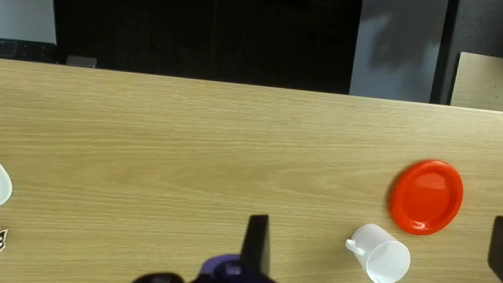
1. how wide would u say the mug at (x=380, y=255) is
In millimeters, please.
67 millimeters
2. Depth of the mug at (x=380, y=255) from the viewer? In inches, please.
24.7 inches
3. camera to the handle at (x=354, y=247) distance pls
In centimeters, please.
64.0 centimeters
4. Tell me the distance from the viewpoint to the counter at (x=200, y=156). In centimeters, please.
60.6 centimeters
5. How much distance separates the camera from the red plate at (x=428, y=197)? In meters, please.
0.703 meters
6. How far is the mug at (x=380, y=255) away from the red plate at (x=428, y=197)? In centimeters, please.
15.1 centimeters
